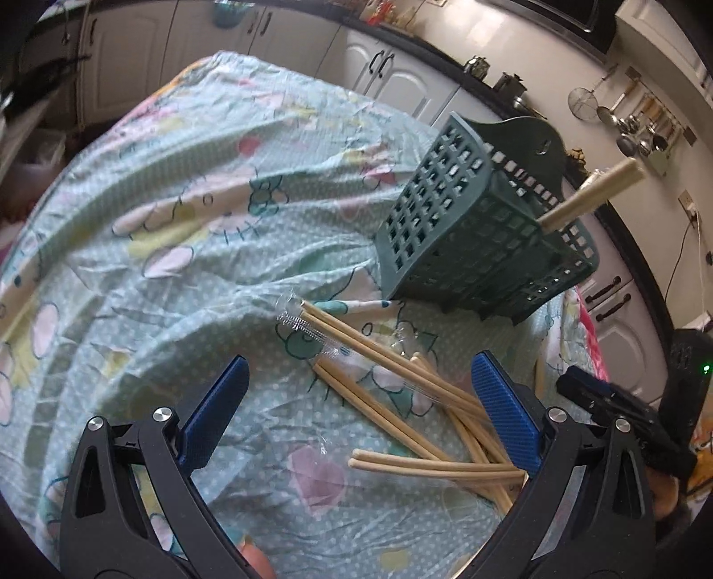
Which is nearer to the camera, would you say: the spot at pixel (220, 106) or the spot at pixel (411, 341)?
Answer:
The spot at pixel (411, 341).
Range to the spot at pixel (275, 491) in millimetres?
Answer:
About 98 millimeters.
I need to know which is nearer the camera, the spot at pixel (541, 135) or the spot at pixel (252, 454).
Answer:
The spot at pixel (252, 454).
